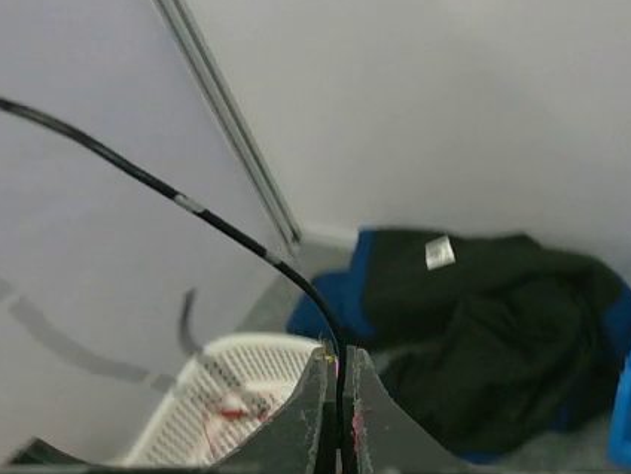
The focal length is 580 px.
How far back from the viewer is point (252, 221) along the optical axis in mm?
1058

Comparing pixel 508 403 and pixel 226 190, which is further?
pixel 226 190

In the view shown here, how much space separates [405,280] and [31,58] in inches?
20.82

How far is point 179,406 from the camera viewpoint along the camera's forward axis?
0.777 metres

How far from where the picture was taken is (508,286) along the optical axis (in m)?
0.631

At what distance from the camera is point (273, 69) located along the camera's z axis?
2.797 feet

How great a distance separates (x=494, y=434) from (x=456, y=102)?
390 mm

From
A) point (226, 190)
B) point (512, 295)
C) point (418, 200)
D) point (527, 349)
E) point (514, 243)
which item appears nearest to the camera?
point (527, 349)

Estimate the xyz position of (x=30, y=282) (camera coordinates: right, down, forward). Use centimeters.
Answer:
(-36.5, 5.9, 76.4)

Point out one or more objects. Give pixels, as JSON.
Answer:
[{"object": "thin black cable", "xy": [146, 179]}]

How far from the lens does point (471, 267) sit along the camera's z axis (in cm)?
68.6

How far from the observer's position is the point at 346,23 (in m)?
0.726

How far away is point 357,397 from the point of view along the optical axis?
0.105 metres

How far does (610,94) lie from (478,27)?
15.6cm

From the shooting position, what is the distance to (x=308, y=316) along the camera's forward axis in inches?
32.22

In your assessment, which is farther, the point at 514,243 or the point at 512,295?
the point at 514,243

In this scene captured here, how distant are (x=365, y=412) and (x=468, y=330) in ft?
1.725

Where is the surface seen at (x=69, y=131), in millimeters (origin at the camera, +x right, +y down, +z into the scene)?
(-317, -134, 779)
